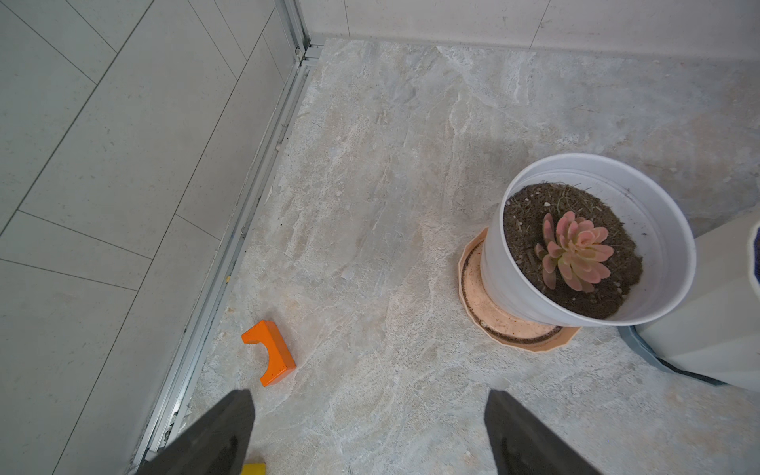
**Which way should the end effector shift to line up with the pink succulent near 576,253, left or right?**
Right

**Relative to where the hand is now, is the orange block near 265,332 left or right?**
Left

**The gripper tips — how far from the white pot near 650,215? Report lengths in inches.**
10.4 in

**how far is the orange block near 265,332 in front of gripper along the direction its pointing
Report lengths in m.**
0.158 m

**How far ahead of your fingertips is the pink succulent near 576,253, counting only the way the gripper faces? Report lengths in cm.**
12.9 cm

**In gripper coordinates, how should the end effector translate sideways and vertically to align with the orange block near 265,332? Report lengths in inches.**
4.5 in left, then 4.6 in down

